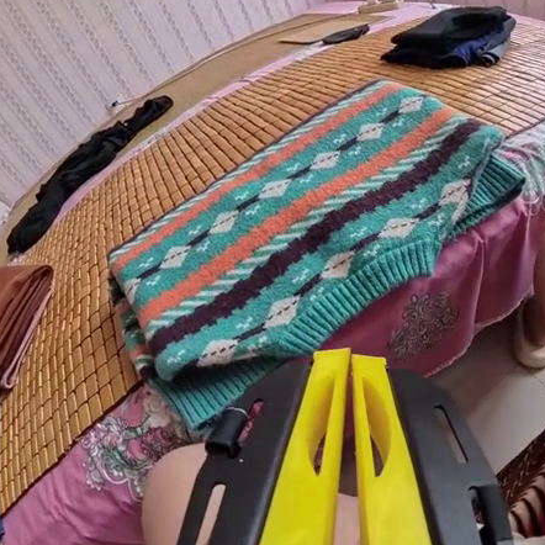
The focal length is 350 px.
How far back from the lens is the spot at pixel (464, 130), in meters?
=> The spot at pixel (464, 130) lies at roughly 0.447 meters from the camera.
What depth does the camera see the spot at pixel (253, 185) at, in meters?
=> The spot at pixel (253, 185) appears at a camera distance of 0.534 meters.
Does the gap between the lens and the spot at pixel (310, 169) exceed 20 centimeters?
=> yes
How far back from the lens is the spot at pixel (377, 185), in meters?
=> The depth of the spot at pixel (377, 185) is 0.472 meters.
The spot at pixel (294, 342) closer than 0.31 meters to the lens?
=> no
